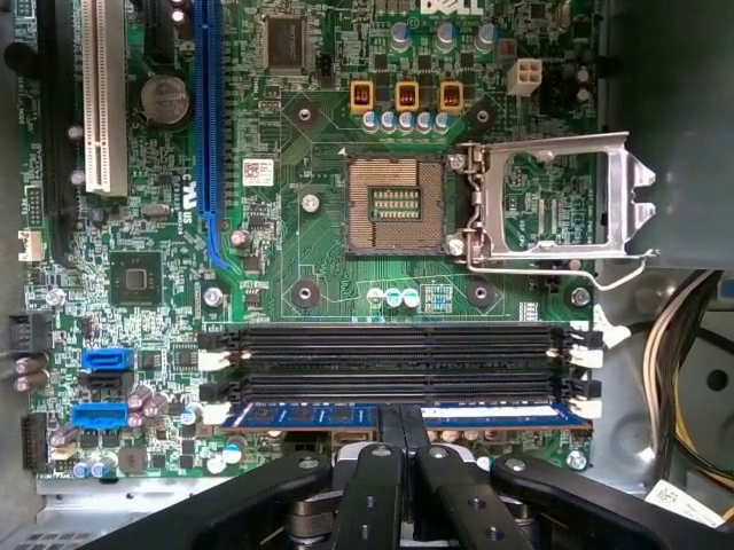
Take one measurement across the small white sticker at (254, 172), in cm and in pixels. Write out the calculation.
True size ≈ 1.3 cm
Edge pixels: (242, 172), (273, 172)
Size in the image = 273 − 242 = 31 px
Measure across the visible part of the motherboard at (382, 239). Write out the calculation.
True size ≈ 24.4 cm
Edge pixels: (21, 239), (594, 239)
Size in the image = 594 − 21 = 573 px
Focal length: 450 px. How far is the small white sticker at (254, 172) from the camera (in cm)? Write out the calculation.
Distance from the camera = focal length × true size ÷ size in the image = 450 × 1.3 ÷ 31 = 18.9 cm
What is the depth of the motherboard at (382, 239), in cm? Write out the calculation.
Distance from the camera = focal length × true size ÷ size in the image = 450 × 24.4 ÷ 573 = 19.2 cm
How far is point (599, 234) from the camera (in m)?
0.194
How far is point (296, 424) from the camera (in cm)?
17.2
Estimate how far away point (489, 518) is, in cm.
8.4
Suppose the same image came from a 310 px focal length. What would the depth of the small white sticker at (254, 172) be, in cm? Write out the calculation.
Distance from the camera = focal length × true size ÷ size in the image = 310 × 1.3 ÷ 31 = 13.0 cm
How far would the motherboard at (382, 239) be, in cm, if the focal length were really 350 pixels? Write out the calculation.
Distance from the camera = focal length × true size ÷ size in the image = 350 × 24.4 ÷ 573 = 14.9 cm
